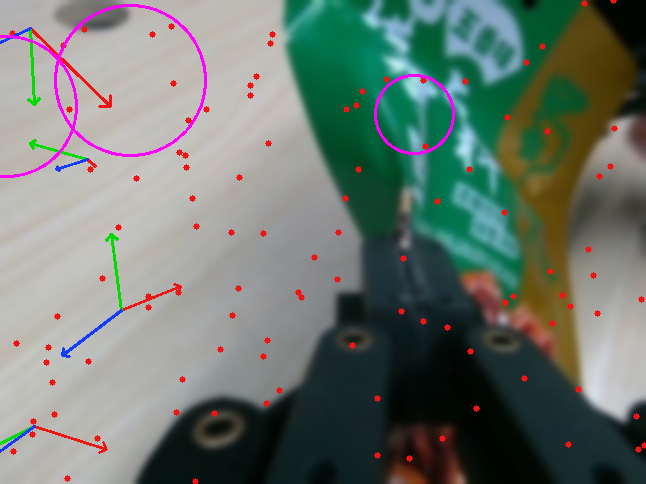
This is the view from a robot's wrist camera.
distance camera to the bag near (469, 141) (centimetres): 14.6
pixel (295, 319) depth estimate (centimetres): 20.0
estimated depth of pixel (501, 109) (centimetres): 16.3
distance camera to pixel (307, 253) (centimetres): 22.3
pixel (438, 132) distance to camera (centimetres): 13.6
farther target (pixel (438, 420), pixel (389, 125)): pixel (389, 125)
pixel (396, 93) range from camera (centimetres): 11.9
